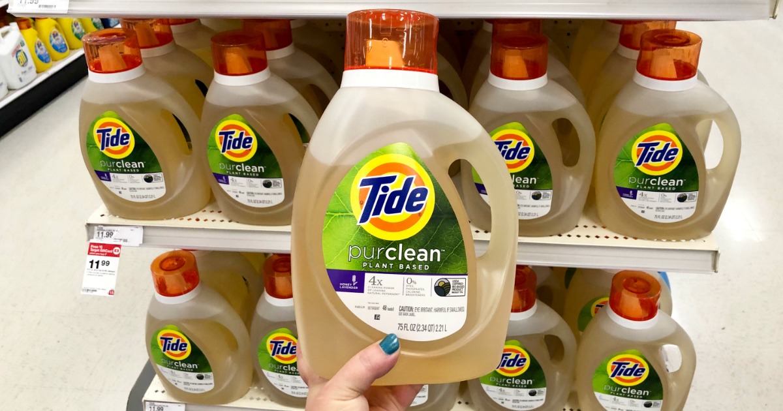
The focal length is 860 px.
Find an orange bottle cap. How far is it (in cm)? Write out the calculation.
Pixel: (391, 40)
Endpoints: (345, 38), (437, 43)
Apparent size = sqrt((437 - 345)^2 + (43 - 38)^2) = 92 px
True size: about 7.5 cm
Depth = focal length * true size / apparent size = 860 * 7.5 / 92 = 70.1 cm
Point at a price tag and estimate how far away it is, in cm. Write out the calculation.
Pixel: (101, 269)
Endpoints: (95, 294), (106, 243)
Apparent size = sqrt((106 - 95)^2 + (294 - 243)^2) = 52 px
True size: about 6.3 cm
Depth = focal length * true size / apparent size = 860 * 6.3 / 52 = 104.2 cm
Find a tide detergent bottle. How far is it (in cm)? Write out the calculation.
Pixel: (398, 216)
Endpoints: (382, 10), (414, 383)
Apparent size = sqrt((414 - 382)^2 + (383 - 10)^2) = 374 px
True size: about 31.6 cm
Depth = focal length * true size / apparent size = 860 * 31.6 / 374 = 72.7 cm
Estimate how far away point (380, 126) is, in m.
0.71
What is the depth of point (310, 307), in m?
0.75
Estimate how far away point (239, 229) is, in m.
0.96
